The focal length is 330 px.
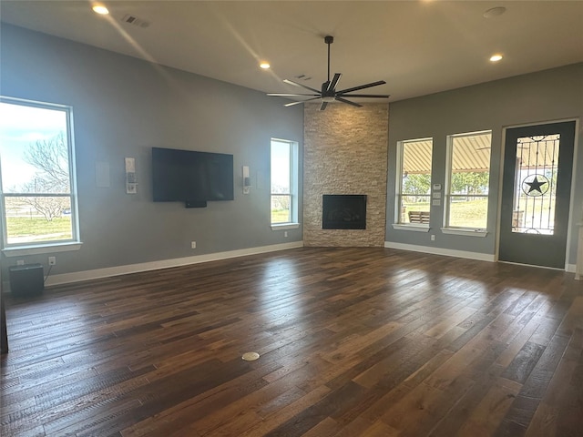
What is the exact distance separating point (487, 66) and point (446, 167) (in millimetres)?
1977

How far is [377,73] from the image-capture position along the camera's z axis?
5688mm

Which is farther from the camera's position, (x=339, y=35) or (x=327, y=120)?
(x=327, y=120)

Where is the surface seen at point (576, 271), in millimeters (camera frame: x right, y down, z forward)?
(4319, 809, 4992)

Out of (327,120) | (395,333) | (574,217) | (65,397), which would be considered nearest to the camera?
(65,397)

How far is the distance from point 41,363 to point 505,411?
312cm

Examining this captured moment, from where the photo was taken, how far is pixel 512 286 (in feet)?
14.8

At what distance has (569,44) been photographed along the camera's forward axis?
4.51m

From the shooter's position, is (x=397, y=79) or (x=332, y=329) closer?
(x=332, y=329)

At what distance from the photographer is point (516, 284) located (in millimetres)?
4613

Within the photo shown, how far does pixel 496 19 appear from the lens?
12.7 ft

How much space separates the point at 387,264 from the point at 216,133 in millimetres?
3924

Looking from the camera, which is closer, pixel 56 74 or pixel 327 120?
pixel 56 74

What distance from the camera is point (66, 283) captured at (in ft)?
14.9

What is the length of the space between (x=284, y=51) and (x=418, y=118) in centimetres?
369

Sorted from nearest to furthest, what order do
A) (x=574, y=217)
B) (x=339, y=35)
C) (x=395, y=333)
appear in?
(x=395, y=333) → (x=339, y=35) → (x=574, y=217)

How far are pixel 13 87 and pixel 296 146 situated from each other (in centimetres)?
500

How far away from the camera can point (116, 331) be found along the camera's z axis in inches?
117

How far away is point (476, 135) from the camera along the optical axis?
6.44 metres

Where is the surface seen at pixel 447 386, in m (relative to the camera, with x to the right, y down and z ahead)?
(1.02, 1.10, 2.16)

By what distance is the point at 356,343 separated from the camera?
2.76m

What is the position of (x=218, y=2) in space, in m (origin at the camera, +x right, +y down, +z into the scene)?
(-0.79, -2.33, 3.55)

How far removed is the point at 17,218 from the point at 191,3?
3477 mm
